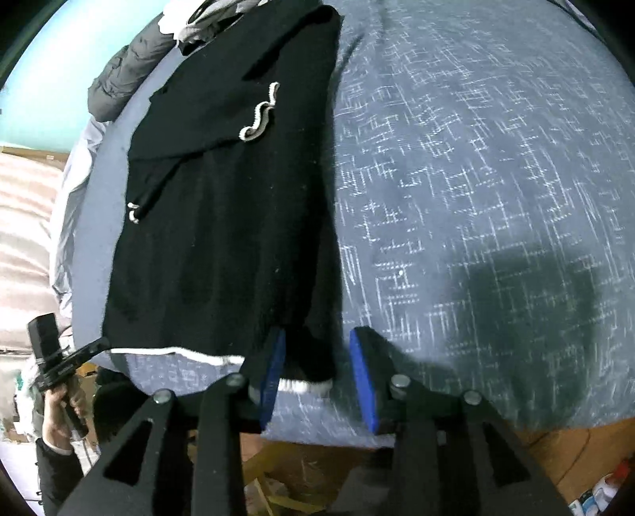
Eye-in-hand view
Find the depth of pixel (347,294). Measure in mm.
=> Pixel (347,294) appears at a camera distance of 129 mm.
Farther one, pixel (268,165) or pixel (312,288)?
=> As for pixel (268,165) and pixel (312,288), the farther away is pixel (268,165).
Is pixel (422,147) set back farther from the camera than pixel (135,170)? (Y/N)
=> N
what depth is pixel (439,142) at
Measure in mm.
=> The range from the camera to pixel (439,142) is 109 mm.
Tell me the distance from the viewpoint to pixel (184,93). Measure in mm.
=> The distance between the lens and pixel (184,93) is 280 mm.
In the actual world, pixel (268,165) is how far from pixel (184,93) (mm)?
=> Measured point to point, pixel (268,165) and pixel (184,93) are 309 mm apart.
